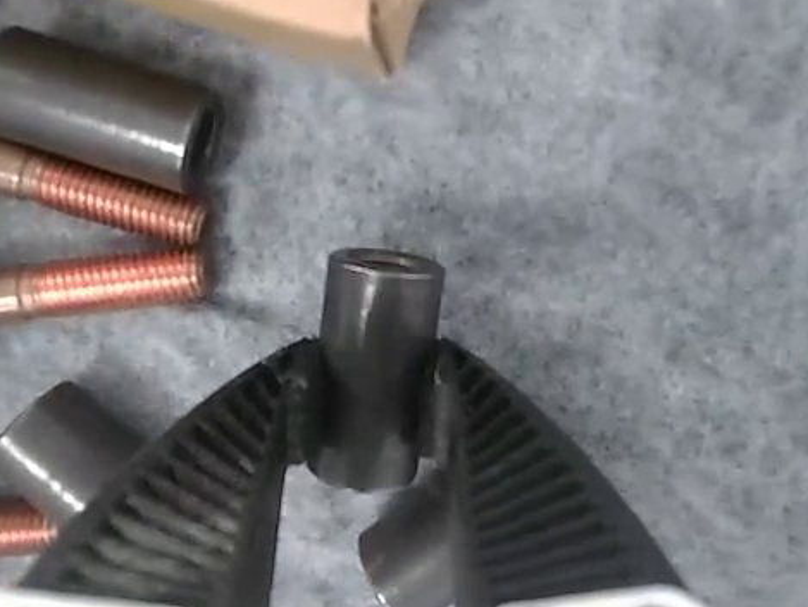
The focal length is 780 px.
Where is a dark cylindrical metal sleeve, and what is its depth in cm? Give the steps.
Location: (49, 93)
Endpoints: (77, 160), (110, 58)
Size in the image = √((110 - 77)² + (160 - 58)²) = 107 px
Actual size ≈ 1.8 cm
Depth = focal length × actual size / size in the image = 780 × 1.8 / 107 = 13.1 cm
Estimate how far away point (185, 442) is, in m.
0.100
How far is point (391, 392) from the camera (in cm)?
11.7
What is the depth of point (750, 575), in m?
0.140
